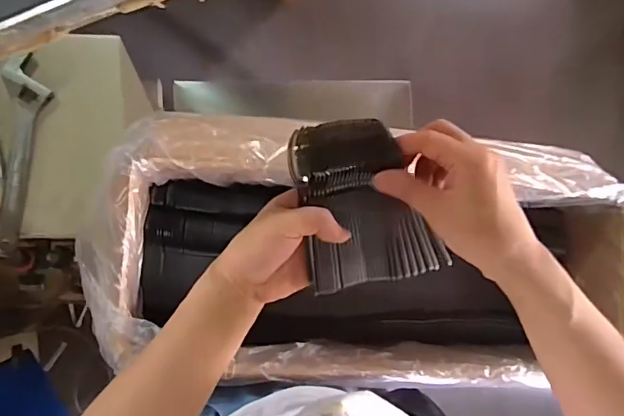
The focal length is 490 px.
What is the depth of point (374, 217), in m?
0.37
